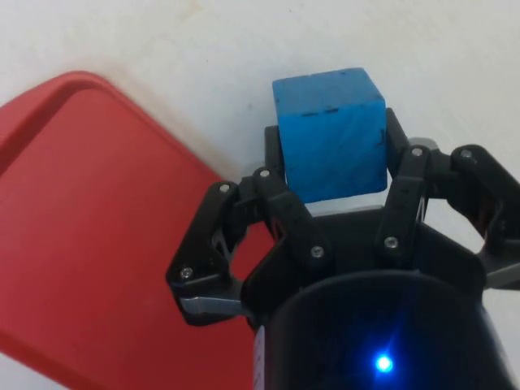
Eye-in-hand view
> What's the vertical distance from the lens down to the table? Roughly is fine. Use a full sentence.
The camera is 36 cm above the table.
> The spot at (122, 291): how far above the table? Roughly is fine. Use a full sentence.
The spot at (122, 291) is 0 cm above the table.
